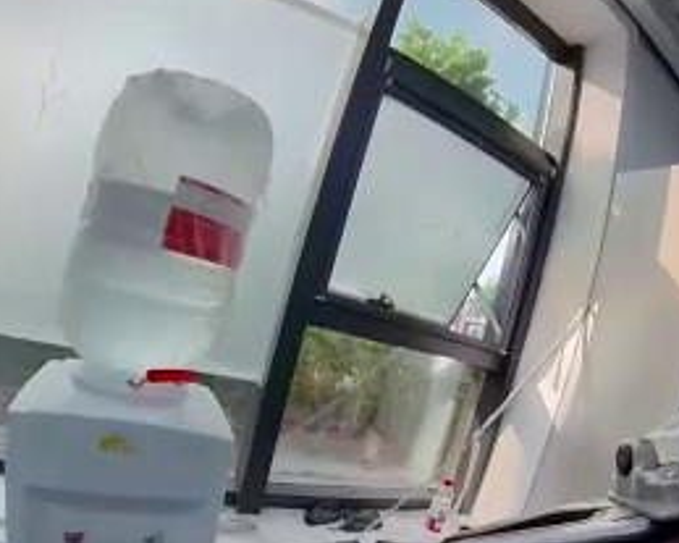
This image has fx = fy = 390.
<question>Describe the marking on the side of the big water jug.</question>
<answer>A red and whitish rectangular label</answer>
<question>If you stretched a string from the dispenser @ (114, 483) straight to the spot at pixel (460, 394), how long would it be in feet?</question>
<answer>approximately 4.7 ft</answer>
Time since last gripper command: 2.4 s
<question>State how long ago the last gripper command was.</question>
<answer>2.4 s</answer>
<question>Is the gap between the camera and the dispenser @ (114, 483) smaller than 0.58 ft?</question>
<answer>no</answer>
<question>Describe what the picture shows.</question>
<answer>A tilted indoor view shows a white water dispenser topped with a large clear bottle, beside a dark-framed window with greenery outside.</answer>
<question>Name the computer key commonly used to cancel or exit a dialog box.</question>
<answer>The Escape key</answer>
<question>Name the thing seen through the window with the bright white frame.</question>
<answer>The window frame is dark, not white; greenery is visible through it.</answer>
